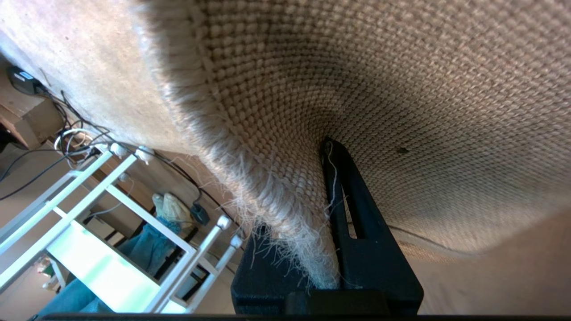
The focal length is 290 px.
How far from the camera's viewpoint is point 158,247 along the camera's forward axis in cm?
122.7

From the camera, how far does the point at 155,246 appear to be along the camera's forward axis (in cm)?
122.1

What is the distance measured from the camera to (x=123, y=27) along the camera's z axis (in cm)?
44.4

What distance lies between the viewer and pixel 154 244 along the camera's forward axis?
122.3 cm

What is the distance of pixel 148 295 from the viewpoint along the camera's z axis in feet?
3.32
